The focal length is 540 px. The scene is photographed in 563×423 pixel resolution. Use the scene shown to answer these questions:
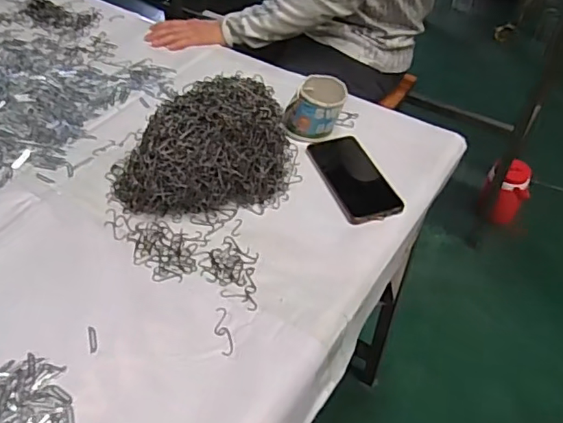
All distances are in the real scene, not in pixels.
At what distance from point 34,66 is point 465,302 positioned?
1387 mm

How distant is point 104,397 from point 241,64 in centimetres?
65.5

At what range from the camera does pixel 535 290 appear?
6.016 ft

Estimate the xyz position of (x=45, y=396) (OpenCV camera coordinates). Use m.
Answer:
(-0.231, 0.180, 0.538)

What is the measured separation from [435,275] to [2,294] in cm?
144.8

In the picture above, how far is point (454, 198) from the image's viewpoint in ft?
6.022

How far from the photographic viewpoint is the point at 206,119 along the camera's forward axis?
0.663m

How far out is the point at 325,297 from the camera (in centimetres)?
63.2

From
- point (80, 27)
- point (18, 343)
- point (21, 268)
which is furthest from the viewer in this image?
point (80, 27)

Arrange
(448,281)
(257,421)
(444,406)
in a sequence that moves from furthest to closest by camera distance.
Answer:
(448,281), (444,406), (257,421)

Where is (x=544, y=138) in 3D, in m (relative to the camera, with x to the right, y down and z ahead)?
(1.029, -0.287, 2.120)

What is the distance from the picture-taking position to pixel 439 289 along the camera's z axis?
70.19 inches

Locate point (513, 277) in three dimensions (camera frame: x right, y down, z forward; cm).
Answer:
(73.9, 20.8, 173.4)

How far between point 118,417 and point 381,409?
975 millimetres

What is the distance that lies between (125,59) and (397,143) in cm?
52.6

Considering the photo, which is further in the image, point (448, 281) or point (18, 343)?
point (448, 281)

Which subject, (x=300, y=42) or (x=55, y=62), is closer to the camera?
(x=55, y=62)

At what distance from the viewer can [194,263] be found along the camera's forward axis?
0.663 m

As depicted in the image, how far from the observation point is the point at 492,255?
68.33 inches

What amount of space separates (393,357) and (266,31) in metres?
0.862

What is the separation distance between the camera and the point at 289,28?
101.8 centimetres

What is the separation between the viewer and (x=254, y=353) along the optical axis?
0.577 meters

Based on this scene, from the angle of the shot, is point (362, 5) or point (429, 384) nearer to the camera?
point (362, 5)
